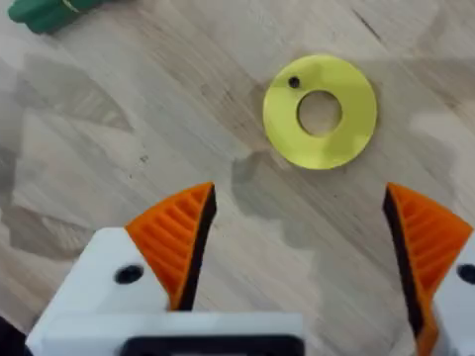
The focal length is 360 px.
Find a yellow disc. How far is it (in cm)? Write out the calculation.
Position in the image: (320, 111)
Opposite edges: (263, 112), (376, 112)
Apparent size = 376 - 263 = 113 px
Real size ~ 8.8 cm
Distance = focal length * real size / apparent size = 360 * 8.8 / 113 = 28.0 cm
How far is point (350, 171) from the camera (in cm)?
30.9
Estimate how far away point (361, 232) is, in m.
0.322
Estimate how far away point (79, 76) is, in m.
0.306
